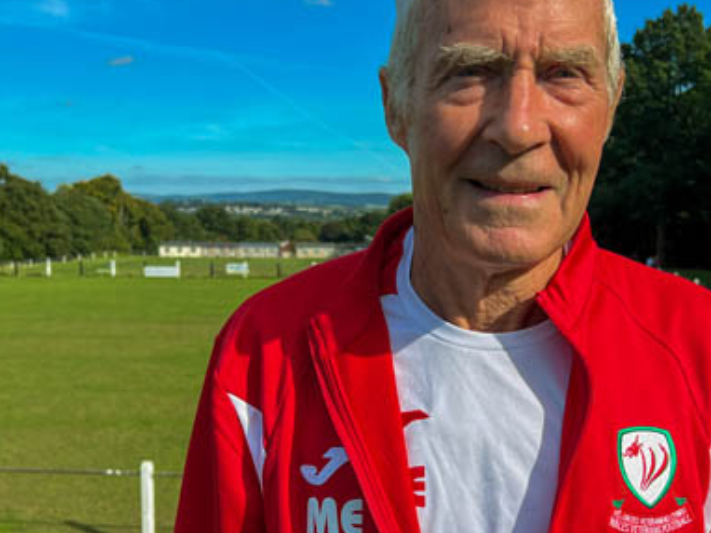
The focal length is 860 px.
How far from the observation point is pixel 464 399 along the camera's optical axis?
167 centimetres

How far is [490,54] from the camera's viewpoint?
4.94ft

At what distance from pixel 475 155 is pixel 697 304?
0.56 m

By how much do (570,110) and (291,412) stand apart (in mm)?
761

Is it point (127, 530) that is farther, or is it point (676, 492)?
point (127, 530)

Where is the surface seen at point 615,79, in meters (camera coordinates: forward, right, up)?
(1.67, 0.49, 0.35)

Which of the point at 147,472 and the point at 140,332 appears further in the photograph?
the point at 140,332

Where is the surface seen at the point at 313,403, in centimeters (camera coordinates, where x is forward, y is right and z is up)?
(168, -8, -27)

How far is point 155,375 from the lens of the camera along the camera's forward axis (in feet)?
62.2

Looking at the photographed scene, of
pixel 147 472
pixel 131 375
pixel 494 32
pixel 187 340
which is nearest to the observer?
pixel 494 32

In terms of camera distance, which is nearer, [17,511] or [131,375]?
[17,511]

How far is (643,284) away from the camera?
5.85ft

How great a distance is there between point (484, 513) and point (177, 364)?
1954 cm

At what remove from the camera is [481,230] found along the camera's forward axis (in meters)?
1.57

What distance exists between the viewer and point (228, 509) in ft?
5.39

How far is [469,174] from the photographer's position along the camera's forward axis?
1.55 metres

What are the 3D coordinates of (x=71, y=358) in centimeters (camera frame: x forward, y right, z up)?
(2121, -705, -229)

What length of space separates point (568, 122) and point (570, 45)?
130 mm

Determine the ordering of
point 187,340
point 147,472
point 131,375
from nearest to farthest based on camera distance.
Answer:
point 147,472 → point 131,375 → point 187,340

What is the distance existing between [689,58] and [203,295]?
1471 inches

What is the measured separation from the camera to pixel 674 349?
1.66 metres

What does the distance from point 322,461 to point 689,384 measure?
710 millimetres

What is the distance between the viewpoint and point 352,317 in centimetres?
173
